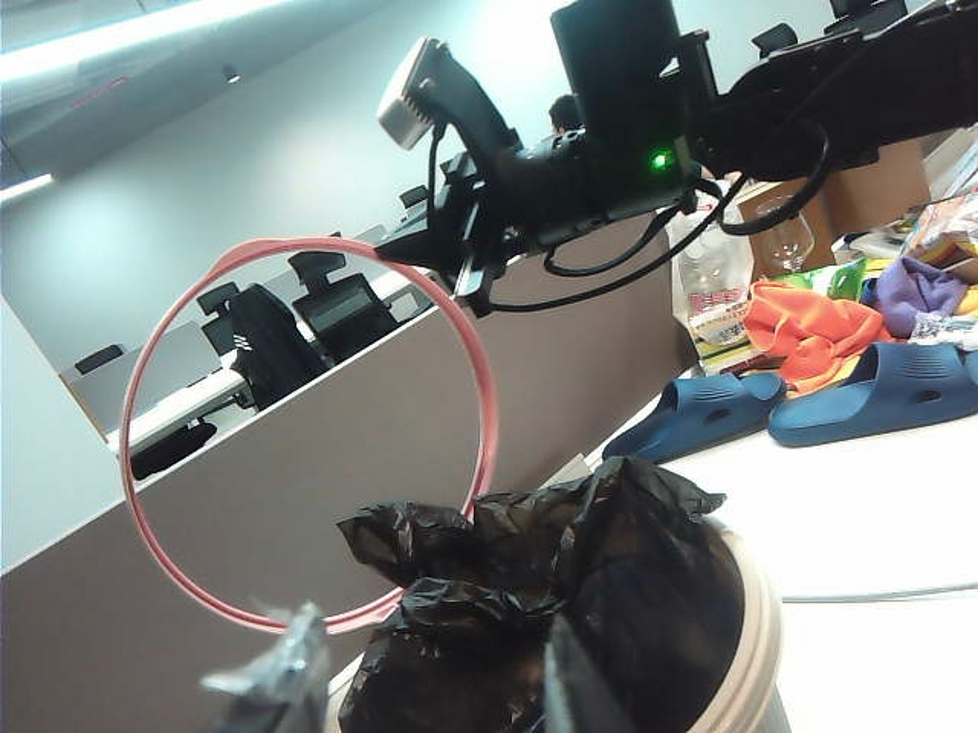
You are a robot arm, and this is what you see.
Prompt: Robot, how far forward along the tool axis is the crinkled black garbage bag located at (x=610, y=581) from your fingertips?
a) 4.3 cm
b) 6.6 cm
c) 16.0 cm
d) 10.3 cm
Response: c) 16.0 cm

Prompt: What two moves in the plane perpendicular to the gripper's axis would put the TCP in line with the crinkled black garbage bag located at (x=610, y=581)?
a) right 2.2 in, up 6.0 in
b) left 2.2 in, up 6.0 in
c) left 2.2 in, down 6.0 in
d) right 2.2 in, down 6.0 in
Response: d) right 2.2 in, down 6.0 in

